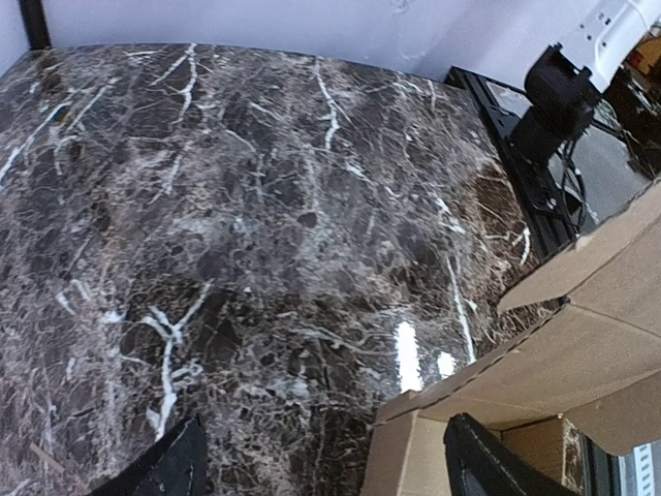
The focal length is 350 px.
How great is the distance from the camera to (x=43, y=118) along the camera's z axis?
294 millimetres

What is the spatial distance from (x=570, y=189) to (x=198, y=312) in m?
0.47

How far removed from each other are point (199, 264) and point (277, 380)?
10.0 centimetres

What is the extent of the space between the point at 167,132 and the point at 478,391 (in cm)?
33.1

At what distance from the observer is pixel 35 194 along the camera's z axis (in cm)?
24.6

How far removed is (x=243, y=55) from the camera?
41.1 cm

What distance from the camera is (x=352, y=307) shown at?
0.26m

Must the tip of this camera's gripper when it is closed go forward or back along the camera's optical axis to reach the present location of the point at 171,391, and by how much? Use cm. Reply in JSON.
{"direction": "forward", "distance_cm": 10.5}

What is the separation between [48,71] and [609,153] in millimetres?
963

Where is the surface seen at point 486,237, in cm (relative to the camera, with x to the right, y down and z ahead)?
(16.1, -1.2, 32.0)

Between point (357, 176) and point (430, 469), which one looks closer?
point (430, 469)

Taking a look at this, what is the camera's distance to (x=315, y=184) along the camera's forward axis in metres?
0.31

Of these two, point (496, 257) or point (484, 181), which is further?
point (484, 181)

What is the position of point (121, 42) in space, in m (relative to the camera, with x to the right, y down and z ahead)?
(-0.313, -0.322, 0.427)

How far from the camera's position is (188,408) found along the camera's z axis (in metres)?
0.19

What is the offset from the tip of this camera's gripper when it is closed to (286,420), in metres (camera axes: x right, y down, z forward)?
(-0.024, 0.053, 0.111)

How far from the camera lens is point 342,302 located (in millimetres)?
255

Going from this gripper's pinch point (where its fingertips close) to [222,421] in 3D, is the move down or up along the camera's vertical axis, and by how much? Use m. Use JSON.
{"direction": "down", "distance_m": 0.051}

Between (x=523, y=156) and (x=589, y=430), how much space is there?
1.124 ft

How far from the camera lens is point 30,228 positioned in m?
0.23

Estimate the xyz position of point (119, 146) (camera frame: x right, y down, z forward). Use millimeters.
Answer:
(-194, -99, 292)

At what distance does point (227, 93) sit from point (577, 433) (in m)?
0.49

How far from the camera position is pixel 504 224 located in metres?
0.34

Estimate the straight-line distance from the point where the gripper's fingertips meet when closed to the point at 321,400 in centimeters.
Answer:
12.9

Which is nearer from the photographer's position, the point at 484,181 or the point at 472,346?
the point at 472,346
